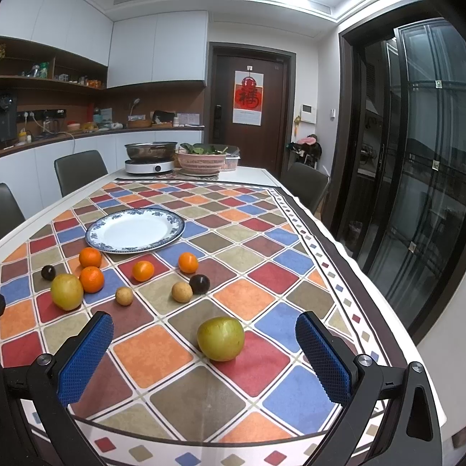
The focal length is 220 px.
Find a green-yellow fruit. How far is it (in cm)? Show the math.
Location: (220, 338)
Endpoints: (196, 339), (245, 339)
Size in the image = 245 - 196 = 49 px
True size ≈ 4.8 cm
Distance = focal length · true size / size in the image = 220 · 4.8 / 49 = 21.6 cm
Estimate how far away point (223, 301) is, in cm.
29.8
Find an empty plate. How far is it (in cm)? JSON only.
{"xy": [135, 230], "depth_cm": 46.5}
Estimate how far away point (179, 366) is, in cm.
20.6
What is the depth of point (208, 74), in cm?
172.4
